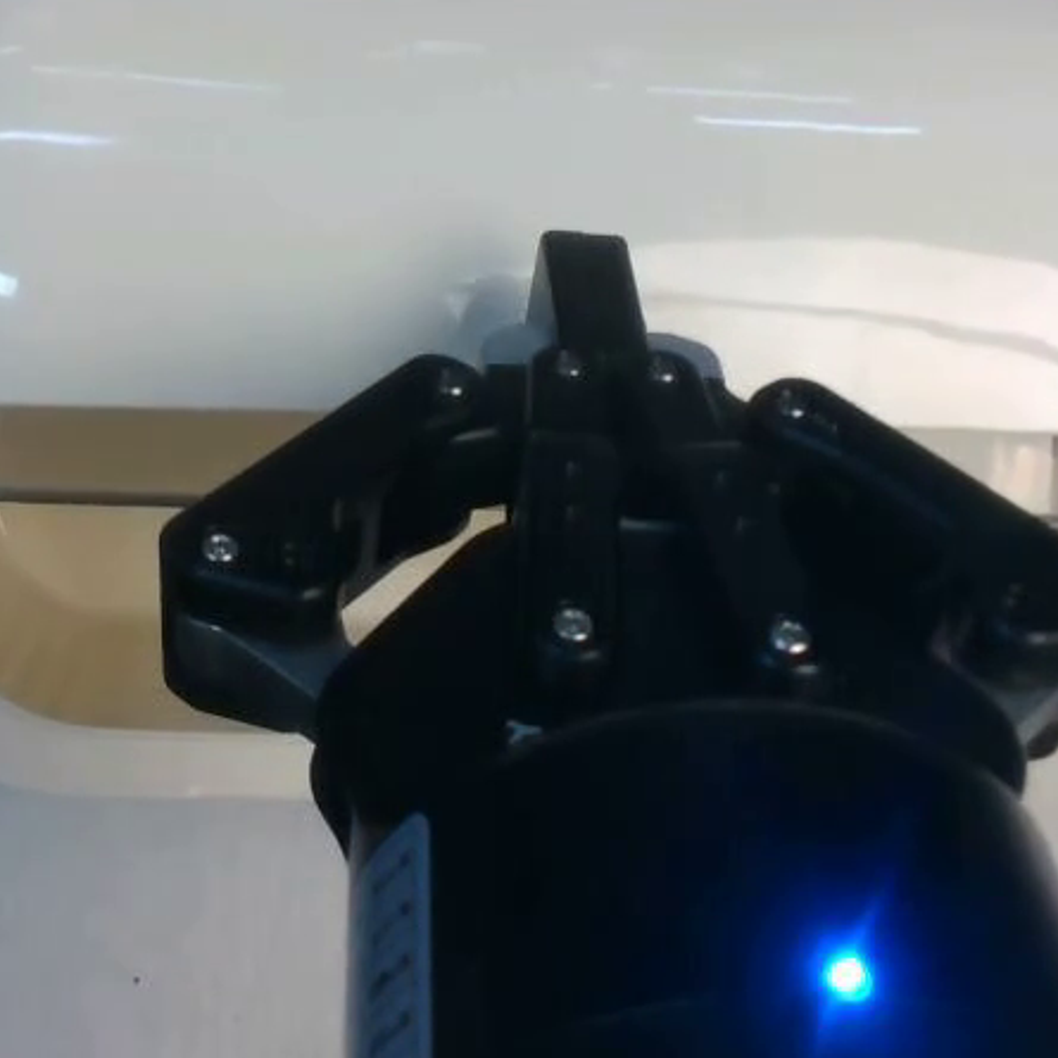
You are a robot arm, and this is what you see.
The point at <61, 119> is twenty-seven centimetres above the table.
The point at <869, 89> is twenty-six centimetres above the table.
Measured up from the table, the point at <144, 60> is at twenty-six centimetres.
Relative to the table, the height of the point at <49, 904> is zero centimetres.
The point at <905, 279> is twenty-six centimetres above the table.
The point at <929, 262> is twenty-six centimetres above the table.
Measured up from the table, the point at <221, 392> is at twenty-seven centimetres.
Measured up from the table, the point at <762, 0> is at twenty-six centimetres.
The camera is fifty-four centimetres above the table.
